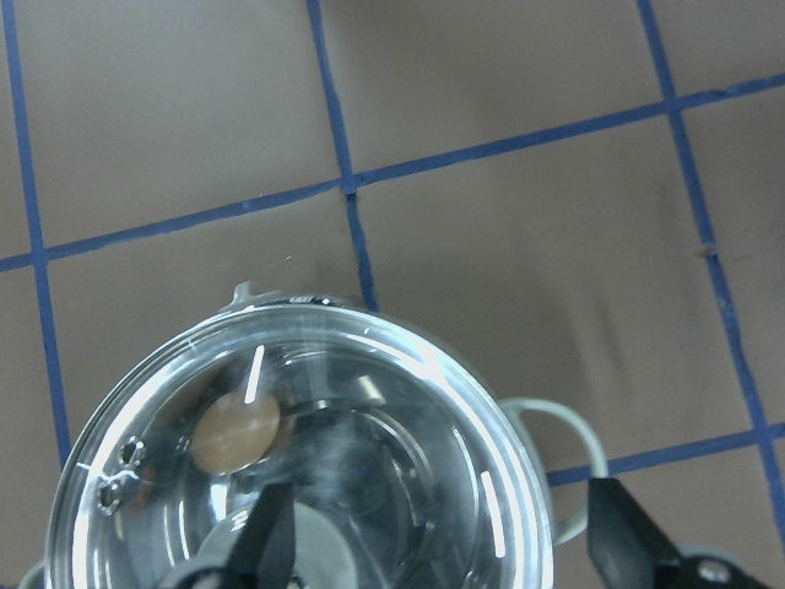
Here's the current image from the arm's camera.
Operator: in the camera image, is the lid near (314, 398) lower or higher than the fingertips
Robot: Higher
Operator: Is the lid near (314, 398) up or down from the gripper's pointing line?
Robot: Down
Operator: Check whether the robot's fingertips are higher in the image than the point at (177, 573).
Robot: Yes
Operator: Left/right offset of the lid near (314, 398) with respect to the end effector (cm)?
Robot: Left: 6.4 cm
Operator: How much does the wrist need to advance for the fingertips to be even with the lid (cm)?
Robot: 20.1 cm
